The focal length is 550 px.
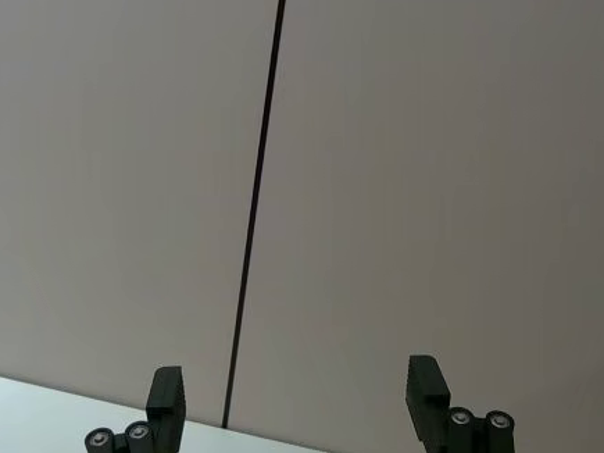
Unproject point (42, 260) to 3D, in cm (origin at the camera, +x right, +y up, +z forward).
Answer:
(-19.7, -2.6, 40.6)

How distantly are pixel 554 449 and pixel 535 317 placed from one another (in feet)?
0.37

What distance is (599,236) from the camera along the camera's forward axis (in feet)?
1.12

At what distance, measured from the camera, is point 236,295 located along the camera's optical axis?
39.6 centimetres

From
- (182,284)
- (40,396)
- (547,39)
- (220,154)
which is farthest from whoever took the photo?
(40,396)

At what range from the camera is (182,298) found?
40.2 centimetres

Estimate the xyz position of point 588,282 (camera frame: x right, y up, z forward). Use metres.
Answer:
(0.182, -0.036, 0.353)

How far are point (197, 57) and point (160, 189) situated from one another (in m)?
0.09

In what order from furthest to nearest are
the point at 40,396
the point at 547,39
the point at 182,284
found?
the point at 40,396, the point at 182,284, the point at 547,39

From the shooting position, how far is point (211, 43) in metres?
0.34

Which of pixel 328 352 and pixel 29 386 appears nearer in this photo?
pixel 328 352

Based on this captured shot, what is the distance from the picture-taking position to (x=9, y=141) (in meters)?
0.38

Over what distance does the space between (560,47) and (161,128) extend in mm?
245

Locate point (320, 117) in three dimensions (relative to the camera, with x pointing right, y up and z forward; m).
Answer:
(0.011, 0.068, 0.342)

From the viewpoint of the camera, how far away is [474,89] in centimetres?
32.2

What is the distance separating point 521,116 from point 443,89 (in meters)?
0.05

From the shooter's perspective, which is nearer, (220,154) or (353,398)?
(220,154)

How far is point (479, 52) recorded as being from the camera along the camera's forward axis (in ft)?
1.03

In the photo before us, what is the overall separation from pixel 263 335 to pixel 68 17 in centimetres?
25.4

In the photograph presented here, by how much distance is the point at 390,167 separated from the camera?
0.35 m

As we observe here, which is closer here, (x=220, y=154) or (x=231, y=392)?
(x=220, y=154)

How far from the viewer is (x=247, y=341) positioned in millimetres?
408

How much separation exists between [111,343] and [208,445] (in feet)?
0.36
